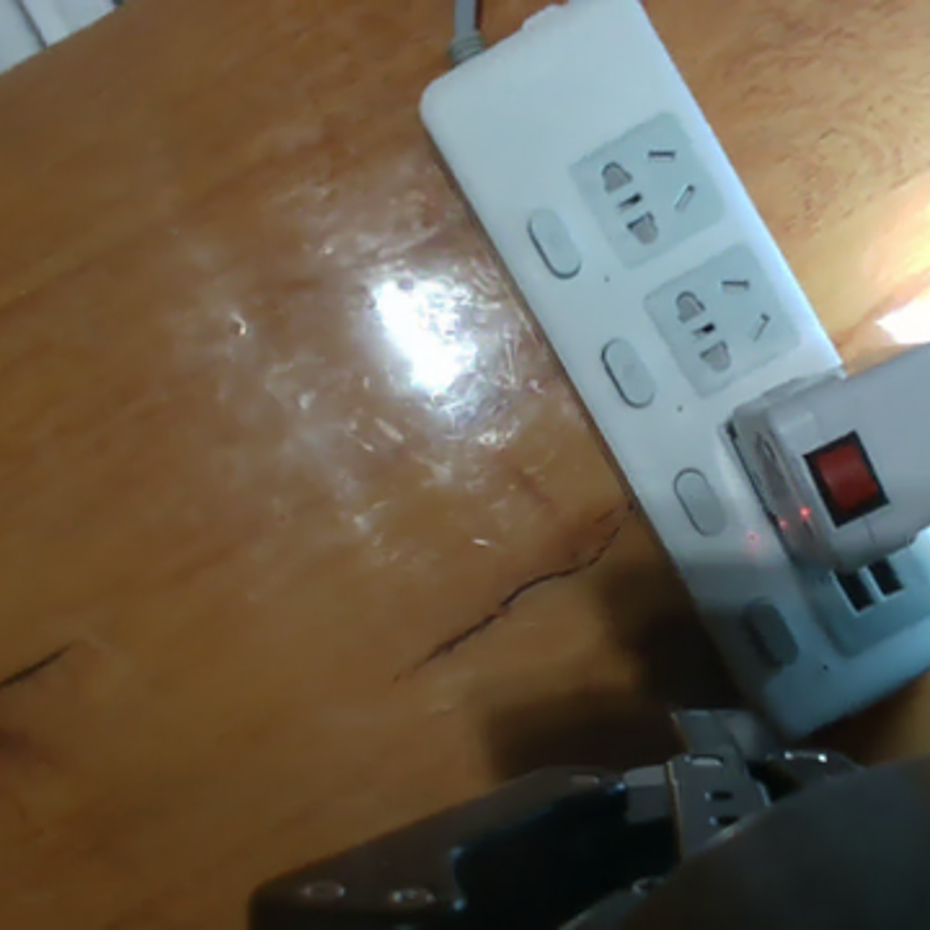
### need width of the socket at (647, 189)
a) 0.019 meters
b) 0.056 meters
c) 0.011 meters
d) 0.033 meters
d) 0.033 meters

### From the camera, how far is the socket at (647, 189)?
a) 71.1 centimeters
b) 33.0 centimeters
b) 33.0 centimeters

